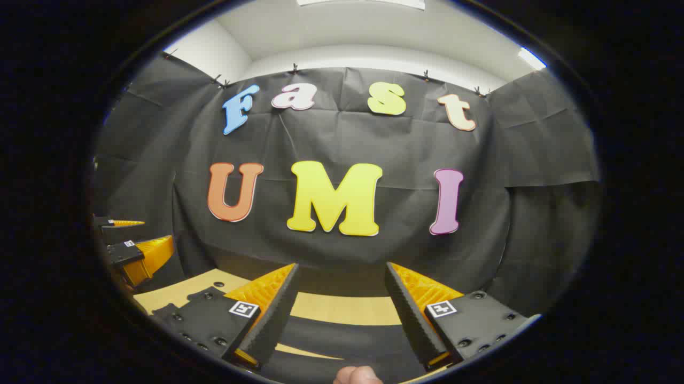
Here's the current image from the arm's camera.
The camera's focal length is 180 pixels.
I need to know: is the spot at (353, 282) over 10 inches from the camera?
yes
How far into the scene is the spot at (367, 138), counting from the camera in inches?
25.2 inches.
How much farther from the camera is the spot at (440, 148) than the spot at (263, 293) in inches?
About 22.1 inches further away.
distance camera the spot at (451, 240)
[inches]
Depth: 25.0 inches.
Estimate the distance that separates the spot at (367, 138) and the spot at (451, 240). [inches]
Looks like 24.3 inches.
